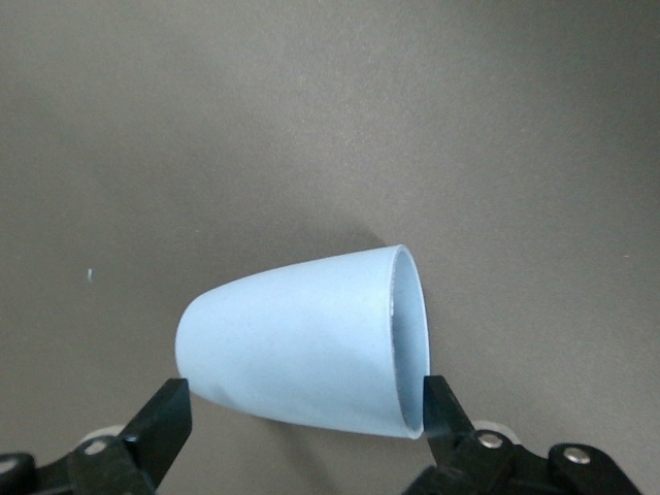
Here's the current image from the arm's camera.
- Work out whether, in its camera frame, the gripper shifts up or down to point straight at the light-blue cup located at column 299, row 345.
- Up
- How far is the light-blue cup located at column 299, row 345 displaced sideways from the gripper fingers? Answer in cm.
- 0.2 centimeters to the left
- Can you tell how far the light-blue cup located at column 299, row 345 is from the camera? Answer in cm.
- Roughly 14.9 centimeters
